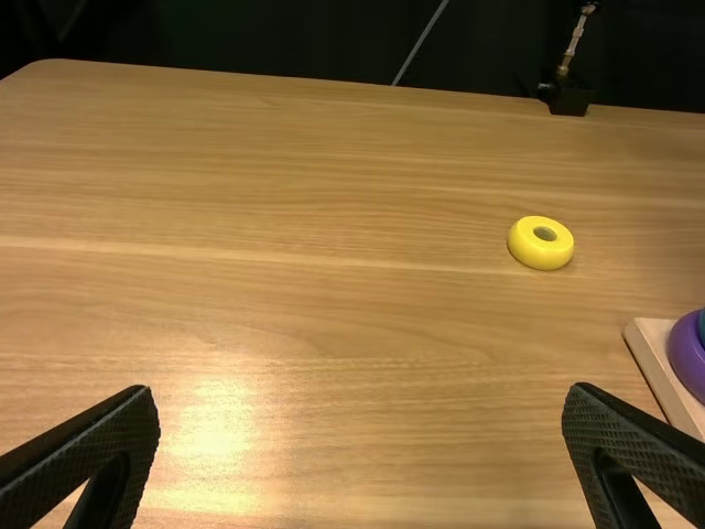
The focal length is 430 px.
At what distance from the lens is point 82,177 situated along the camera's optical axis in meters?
0.365

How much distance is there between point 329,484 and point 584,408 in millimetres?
155

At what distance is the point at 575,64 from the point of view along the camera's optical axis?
0.646 metres

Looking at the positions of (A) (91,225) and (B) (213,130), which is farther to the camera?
(B) (213,130)

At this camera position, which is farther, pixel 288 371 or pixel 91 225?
pixel 91 225

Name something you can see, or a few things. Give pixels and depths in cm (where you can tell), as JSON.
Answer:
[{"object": "yellow ring", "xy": [533, 256]}, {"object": "table", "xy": [277, 285], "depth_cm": 29.0}]

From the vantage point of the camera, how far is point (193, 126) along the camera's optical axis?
44.8cm

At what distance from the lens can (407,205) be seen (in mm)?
373

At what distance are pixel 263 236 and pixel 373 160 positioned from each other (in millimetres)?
154

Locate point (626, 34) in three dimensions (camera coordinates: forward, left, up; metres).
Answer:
(0.624, -0.395, 0.333)

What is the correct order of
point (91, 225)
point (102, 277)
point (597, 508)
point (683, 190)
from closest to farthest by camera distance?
point (597, 508) < point (102, 277) < point (91, 225) < point (683, 190)

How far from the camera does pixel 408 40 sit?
0.593 metres

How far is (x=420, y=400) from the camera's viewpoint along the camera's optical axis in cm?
23.5

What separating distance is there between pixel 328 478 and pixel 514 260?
213mm

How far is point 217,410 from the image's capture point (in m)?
0.222

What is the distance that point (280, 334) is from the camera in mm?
260

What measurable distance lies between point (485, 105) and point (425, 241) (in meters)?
0.305

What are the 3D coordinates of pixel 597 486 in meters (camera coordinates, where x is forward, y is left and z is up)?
(0.072, -0.041, -0.038)
